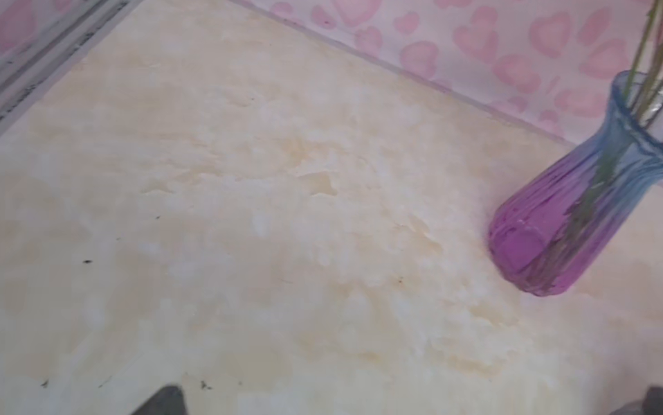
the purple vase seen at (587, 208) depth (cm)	40.1
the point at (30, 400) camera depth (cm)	34.7
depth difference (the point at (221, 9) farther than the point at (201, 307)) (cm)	20.2
